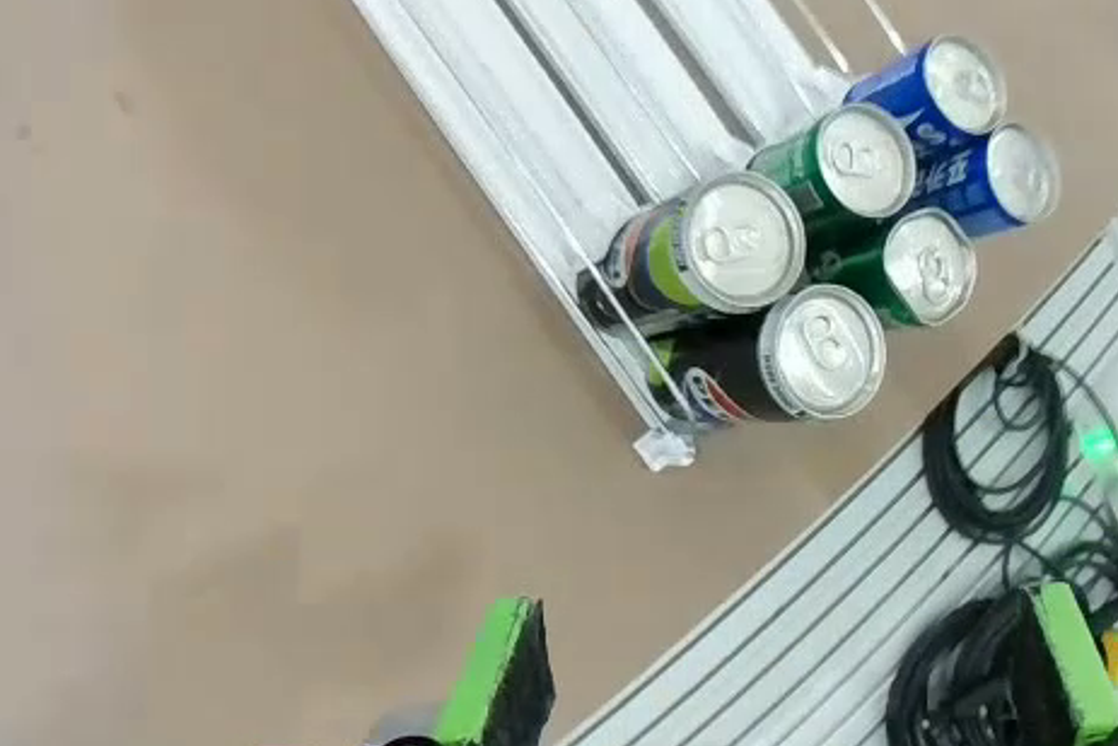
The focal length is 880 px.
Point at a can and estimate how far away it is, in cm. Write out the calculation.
Location: (798, 363)
Edge pixels: (760, 316), (795, 419)
Apparent size = √((795 − 760)² + (419 − 316)²) = 109 px
Actual size ≈ 4.2 cm
Distance from the camera = focal length × actual size ÷ apparent size = 880 × 4.2 ÷ 109 = 33.9 cm
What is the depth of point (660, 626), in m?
0.460
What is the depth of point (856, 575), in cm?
66.9
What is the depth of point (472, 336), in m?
0.437
